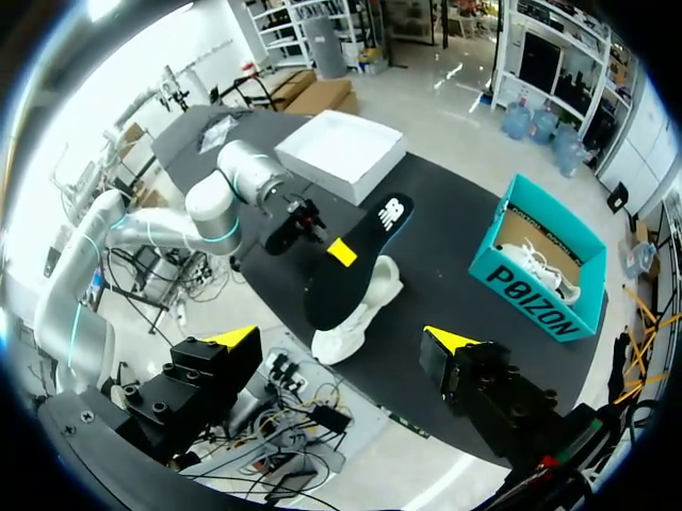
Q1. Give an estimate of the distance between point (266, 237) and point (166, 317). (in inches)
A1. approx. 78.7 in

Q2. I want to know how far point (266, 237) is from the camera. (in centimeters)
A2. approx. 35.0 cm

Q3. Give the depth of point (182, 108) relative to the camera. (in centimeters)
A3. approx. 100.8 cm

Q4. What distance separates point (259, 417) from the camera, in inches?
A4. approx. 34.5 in

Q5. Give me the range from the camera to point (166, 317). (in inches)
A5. approx. 60.2 in

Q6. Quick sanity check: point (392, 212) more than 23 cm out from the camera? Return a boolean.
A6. true

